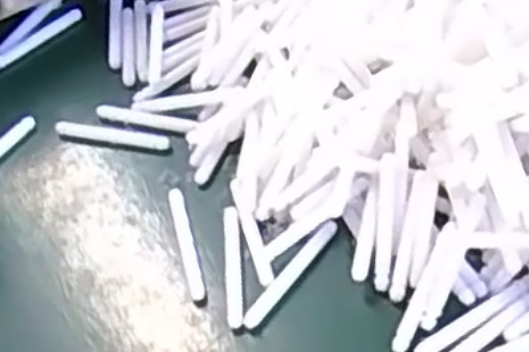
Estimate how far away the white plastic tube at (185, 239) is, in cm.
40.5
